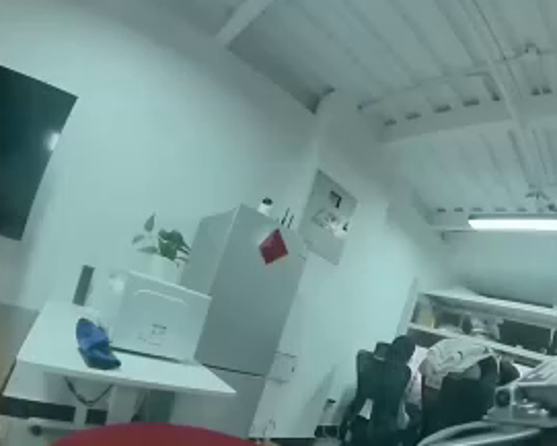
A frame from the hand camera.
Operator: From this vantage point, how far off is pixel (83,103)? Round it.
Robot: 1.6 metres.
Operator: Give the depth of pixel (9,412) relative to the camera. Round it.
Robot: 1.1 metres.
Operator: Let me know the depth of pixel (268,223). Round it.
Robot: 1.6 metres.
Operator: farther from camera: pixel (447,216) than pixel (352,105)?
Robot: Yes.
Operator: Which one is closer to the lens, pixel (426,255) or pixel (533,418), in this image?
Robot: Pixel (533,418).
Operator: In three-dimensional space, how far apart are pixel (352,105) and pixel (268,223)? Round it.
Robot: 1.5 metres.
